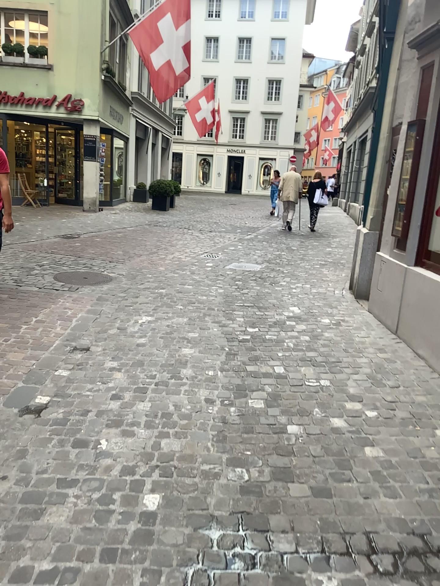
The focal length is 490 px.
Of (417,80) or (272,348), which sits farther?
(417,80)

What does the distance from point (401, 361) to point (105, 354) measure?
228 centimetres

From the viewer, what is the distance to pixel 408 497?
219 cm

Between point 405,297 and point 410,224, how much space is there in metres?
0.65

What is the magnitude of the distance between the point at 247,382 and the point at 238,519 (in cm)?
137

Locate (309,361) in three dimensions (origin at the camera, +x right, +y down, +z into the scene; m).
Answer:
(0.69, 0.57, 3.72)

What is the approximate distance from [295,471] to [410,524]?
54cm

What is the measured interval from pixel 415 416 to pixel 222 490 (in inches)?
54.2

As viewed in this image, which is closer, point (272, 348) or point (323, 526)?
point (323, 526)

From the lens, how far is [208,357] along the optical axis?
374cm

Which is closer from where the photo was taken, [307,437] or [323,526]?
[323,526]

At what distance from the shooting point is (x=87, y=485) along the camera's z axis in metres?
2.16

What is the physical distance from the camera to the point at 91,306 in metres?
4.80

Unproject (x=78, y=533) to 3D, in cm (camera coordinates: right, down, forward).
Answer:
(-54, 94, 185)

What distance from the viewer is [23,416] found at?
275 cm

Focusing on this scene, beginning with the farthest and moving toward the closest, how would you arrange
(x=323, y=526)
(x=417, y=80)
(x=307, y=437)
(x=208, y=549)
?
(x=417, y=80), (x=307, y=437), (x=323, y=526), (x=208, y=549)

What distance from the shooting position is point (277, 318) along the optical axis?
15.7 ft

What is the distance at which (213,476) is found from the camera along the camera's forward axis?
228cm

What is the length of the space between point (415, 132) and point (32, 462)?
3.91m

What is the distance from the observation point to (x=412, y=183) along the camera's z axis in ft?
14.0

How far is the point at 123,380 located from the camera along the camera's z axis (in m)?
3.28

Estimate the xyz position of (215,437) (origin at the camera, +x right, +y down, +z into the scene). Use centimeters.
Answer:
(-2, 81, 262)

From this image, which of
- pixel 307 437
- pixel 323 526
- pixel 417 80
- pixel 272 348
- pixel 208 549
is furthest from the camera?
pixel 417 80
